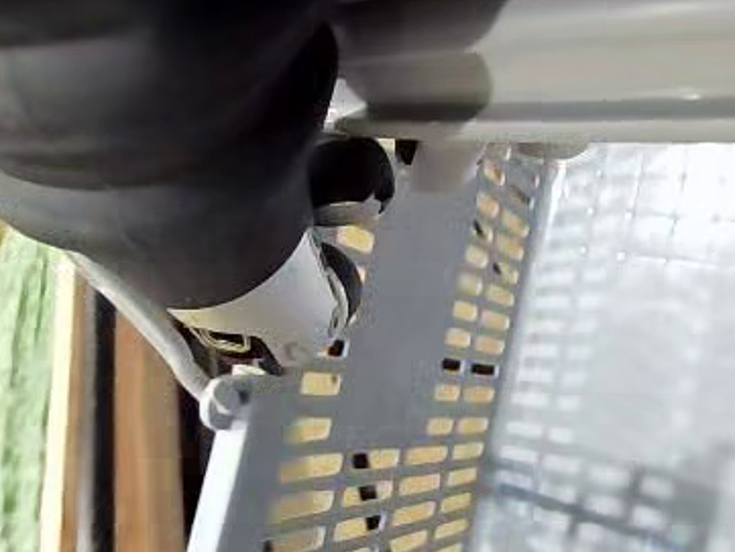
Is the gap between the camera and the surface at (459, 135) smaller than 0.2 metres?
yes
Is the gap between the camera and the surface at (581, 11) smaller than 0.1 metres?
yes
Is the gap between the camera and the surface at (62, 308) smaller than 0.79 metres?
yes
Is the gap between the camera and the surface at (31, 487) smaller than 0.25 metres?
no
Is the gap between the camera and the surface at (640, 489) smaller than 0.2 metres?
no
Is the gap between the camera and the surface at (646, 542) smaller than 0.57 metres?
yes
